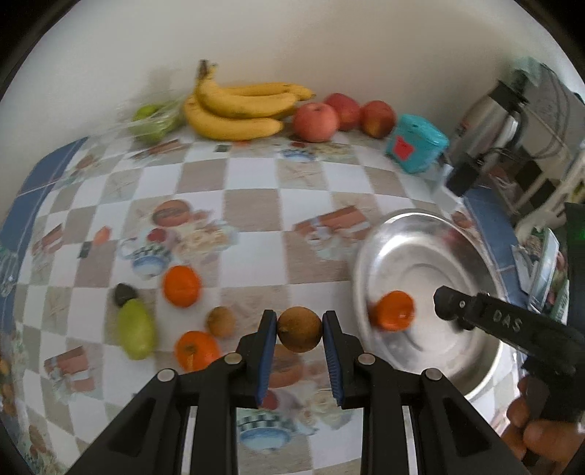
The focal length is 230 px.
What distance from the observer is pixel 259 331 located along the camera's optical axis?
101 millimetres

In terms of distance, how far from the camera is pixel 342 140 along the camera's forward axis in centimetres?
35.9

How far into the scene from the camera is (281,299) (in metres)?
0.213

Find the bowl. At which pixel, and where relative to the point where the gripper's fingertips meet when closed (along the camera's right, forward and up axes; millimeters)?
[410, 234], offset (147, 134, 64)

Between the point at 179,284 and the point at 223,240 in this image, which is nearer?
the point at 179,284

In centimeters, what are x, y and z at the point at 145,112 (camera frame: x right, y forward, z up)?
(-29.6, 29.8, 28.4)

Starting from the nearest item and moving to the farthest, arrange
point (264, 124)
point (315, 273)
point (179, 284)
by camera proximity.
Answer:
point (179, 284)
point (315, 273)
point (264, 124)

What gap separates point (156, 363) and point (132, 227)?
0.163 m

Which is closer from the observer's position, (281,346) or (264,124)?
(281,346)

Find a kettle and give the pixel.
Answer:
(505, 121)

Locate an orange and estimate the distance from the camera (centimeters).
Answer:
[395, 311], 19.1 centimeters

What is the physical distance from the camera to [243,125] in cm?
29.5

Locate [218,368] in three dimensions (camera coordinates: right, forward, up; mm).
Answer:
(-30, 74, -42)

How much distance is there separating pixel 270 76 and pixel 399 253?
15.72 inches

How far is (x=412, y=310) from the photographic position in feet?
0.627

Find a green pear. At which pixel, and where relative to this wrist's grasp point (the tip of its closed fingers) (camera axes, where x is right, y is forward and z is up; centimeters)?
(135, 334), offset (-13.2, 1.1, -2.9)

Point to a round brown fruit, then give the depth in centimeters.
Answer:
(300, 329), 11.5 centimeters

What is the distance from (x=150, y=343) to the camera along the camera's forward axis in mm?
150

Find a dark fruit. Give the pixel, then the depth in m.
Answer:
(124, 294), 0.169 m

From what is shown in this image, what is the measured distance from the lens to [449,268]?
0.261 m

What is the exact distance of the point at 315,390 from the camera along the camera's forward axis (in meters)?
0.175

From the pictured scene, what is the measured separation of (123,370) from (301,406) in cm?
17.4

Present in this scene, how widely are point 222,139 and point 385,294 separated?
32.2cm
